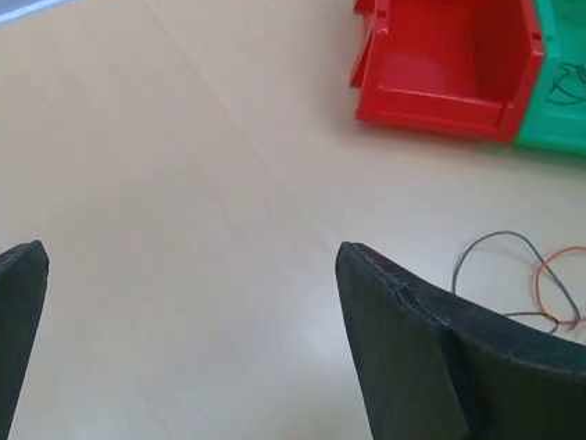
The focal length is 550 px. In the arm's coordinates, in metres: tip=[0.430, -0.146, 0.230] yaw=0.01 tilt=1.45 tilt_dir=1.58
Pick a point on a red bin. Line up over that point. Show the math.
Red bin: pixel (445, 34)
Spot straight below the gripper: (192, 405)
Gap right in the image ≈ 0.221 m
Gap up in the image ≈ 0.314 m
Image right, in the arm's axes = (cos(yaw), sin(yaw)) = (cos(0.01), sin(0.01)) = (1.000, 0.010)
Image up, in the arm's axes = (-sin(yaw), cos(yaw)) = (-0.010, 1.000)
Move = gap right * image right + gap up * image up = 0.221 * (1.000, 0.010) + 0.314 * (-0.010, 1.000) = (0.218, 0.316) m
New position = tip + move = (0.430, -0.146) + (0.218, 0.316) = (0.648, 0.170) m
Length of the move = sqrt(0.218^2 + 0.316^2) = 0.384 m
Lined up to begin with (within 0.02 m)? 0.384 >= 0.02, so no
